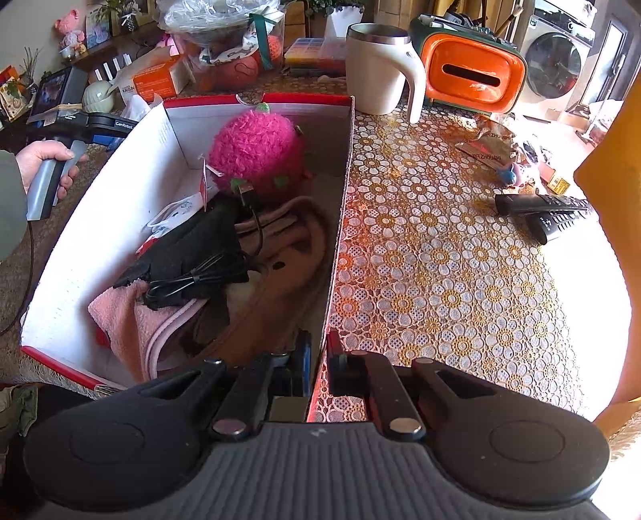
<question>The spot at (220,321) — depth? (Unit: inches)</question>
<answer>9.0</answer>
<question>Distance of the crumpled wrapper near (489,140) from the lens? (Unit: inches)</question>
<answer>13.5</answer>
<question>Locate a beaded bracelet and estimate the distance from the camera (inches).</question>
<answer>not in this picture</answer>
